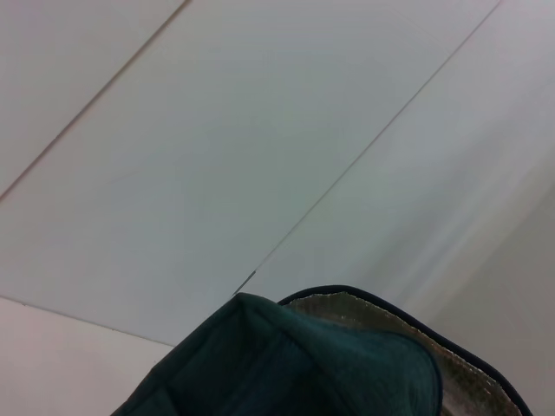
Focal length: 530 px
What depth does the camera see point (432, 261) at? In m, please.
About 1.161 meters.
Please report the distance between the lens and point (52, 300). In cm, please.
About 49.7 centimeters.
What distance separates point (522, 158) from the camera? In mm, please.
About 1137 millimeters.
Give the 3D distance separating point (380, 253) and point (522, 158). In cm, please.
About 43.6 centimeters.
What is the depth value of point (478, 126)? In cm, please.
About 88.7 centimeters.
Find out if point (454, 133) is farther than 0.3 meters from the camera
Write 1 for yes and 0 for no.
1
